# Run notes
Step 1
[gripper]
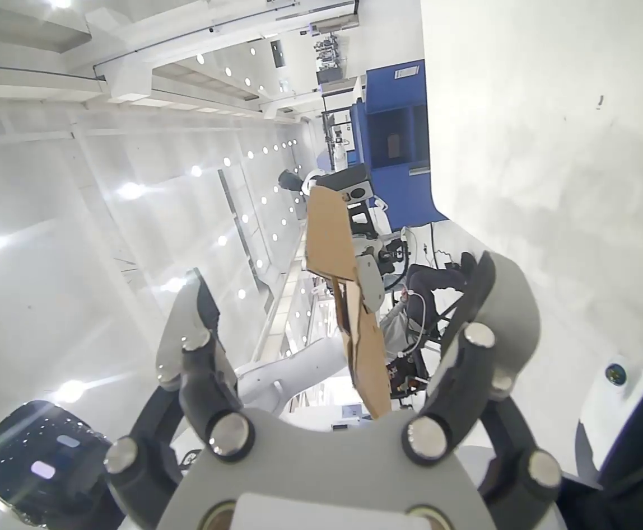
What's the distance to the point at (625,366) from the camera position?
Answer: approx. 521mm
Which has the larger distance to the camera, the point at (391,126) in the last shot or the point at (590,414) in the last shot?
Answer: the point at (391,126) in the last shot
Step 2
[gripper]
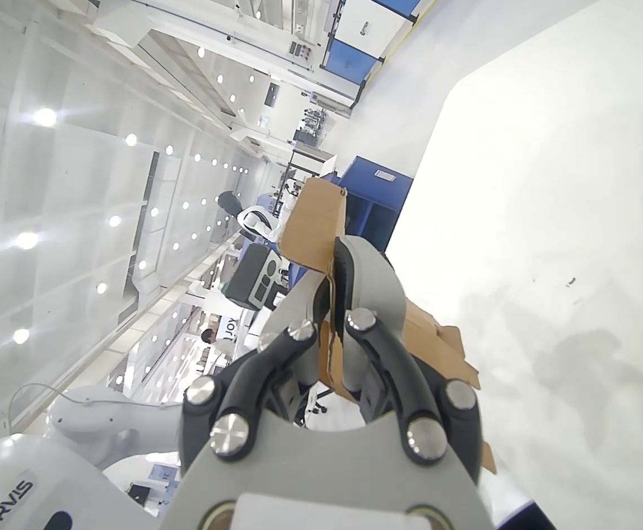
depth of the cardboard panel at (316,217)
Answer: approx. 132mm
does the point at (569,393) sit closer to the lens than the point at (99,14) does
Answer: yes
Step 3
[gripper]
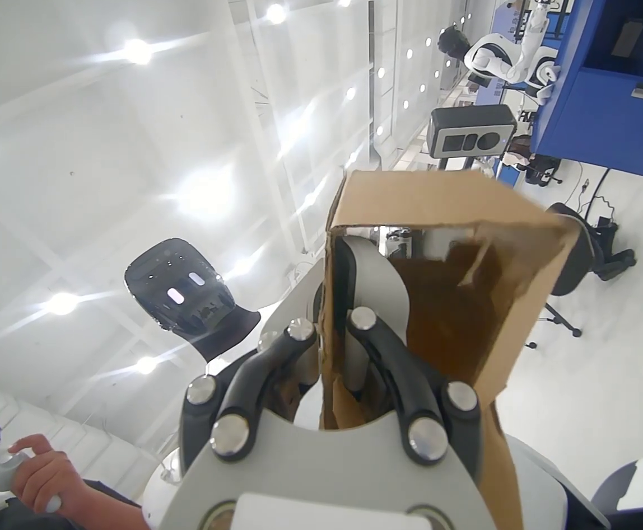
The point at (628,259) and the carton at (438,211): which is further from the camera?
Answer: the point at (628,259)
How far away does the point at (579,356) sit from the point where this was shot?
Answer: approx. 1346mm
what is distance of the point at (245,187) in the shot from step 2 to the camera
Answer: approx. 6857mm
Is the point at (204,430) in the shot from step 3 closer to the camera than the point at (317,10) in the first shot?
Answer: yes
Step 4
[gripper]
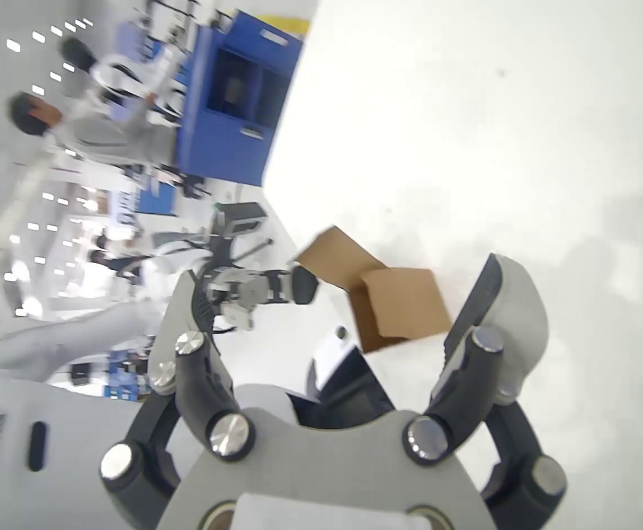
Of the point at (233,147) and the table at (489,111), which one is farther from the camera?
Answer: the point at (233,147)
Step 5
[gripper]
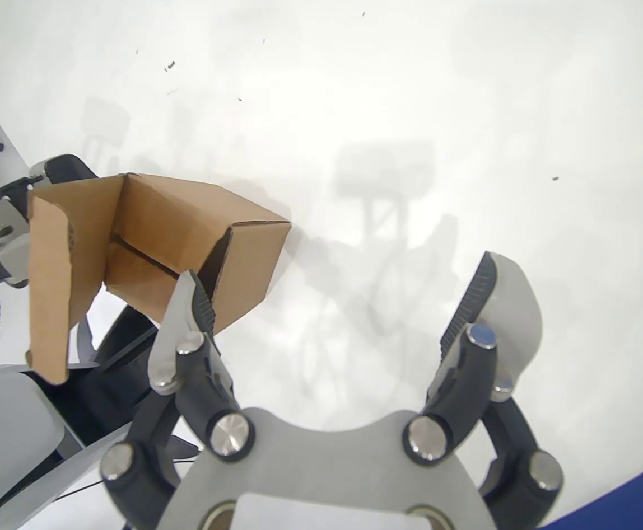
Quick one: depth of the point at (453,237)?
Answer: approx. 183mm
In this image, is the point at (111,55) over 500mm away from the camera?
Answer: no
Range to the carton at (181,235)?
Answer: approx. 143mm
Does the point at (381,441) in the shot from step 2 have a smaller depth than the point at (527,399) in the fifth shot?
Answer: yes
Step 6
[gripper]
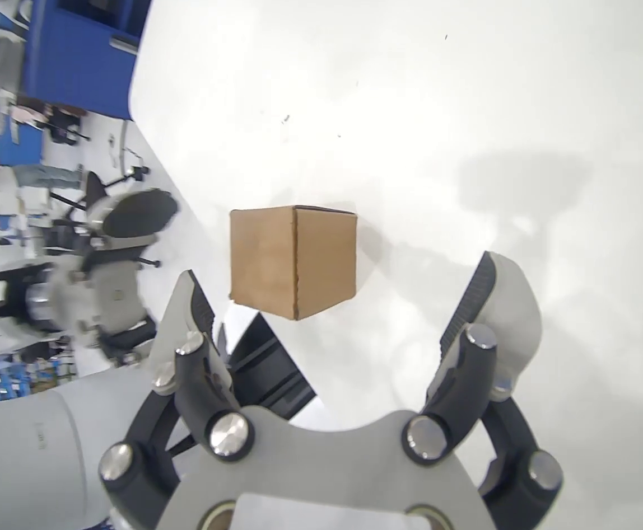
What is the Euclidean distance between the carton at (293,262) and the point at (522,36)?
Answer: approx. 209mm
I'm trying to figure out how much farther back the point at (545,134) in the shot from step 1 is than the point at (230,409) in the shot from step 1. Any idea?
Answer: approx. 206mm
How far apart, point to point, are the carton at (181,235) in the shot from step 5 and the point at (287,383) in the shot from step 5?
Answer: approx. 167mm
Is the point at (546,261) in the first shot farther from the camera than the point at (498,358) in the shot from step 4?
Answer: yes
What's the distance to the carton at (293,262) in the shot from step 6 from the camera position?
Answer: approx. 187mm
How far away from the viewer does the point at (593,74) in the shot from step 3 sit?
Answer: approx. 709mm
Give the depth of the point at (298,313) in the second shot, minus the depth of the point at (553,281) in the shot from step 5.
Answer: -72mm
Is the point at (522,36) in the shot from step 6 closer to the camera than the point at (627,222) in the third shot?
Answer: yes
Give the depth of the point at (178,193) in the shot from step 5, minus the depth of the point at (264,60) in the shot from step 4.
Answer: -867mm
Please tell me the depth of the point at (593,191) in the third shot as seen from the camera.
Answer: approx. 1598mm
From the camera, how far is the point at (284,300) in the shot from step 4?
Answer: approx. 393mm
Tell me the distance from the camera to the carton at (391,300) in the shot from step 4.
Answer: approx. 293mm
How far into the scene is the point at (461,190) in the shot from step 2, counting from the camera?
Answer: approx. 501mm
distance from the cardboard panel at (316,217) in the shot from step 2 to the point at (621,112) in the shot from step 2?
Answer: approx. 386mm
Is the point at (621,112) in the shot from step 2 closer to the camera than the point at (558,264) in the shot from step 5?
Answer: no
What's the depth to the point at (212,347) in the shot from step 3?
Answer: approx. 534mm
